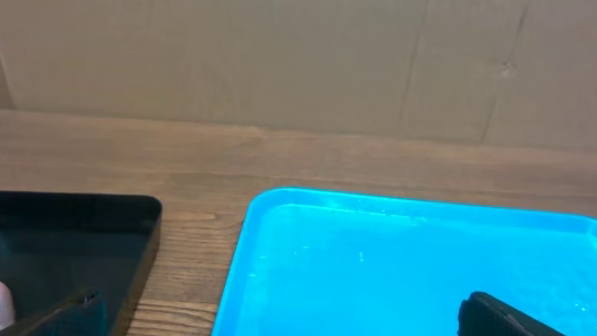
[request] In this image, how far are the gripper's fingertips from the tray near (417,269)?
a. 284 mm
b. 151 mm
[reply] a.
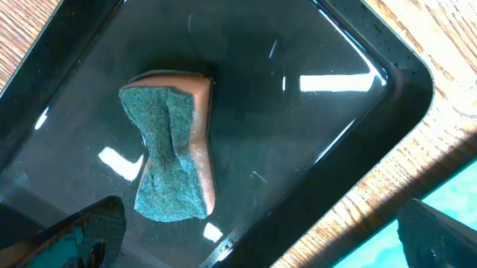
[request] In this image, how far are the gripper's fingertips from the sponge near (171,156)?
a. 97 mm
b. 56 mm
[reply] a.
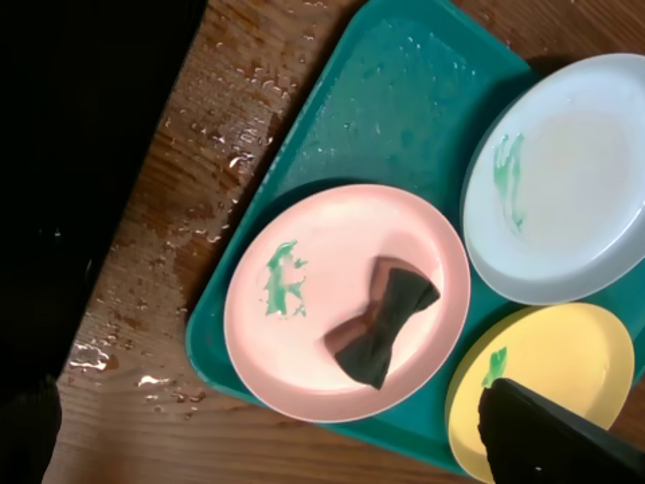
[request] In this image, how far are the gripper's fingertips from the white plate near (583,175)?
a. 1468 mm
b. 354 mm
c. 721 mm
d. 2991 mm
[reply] b.
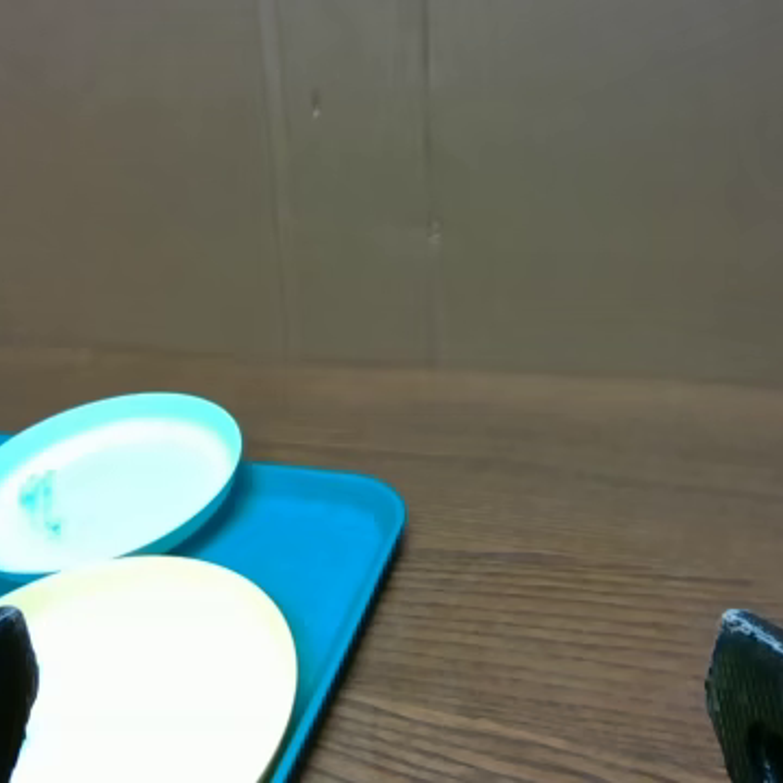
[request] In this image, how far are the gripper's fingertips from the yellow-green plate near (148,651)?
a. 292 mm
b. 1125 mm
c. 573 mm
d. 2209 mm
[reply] a.
